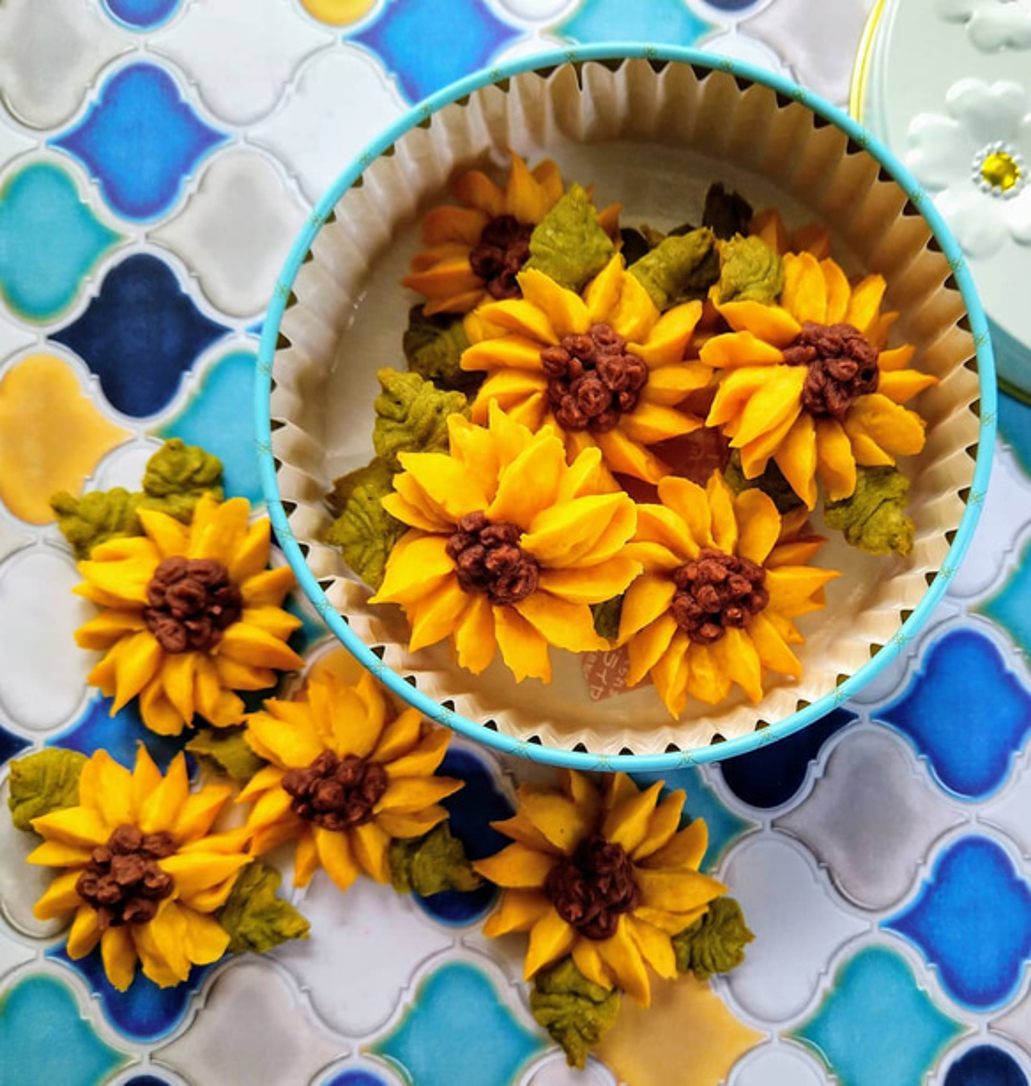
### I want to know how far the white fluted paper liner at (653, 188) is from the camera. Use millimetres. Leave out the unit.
456

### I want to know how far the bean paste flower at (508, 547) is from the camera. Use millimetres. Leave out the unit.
384

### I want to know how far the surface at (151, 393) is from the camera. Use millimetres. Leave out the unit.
481

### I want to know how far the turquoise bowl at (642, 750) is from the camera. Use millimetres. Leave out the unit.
423

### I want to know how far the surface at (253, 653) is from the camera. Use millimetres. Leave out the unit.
459

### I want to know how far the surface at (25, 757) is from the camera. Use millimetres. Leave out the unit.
477

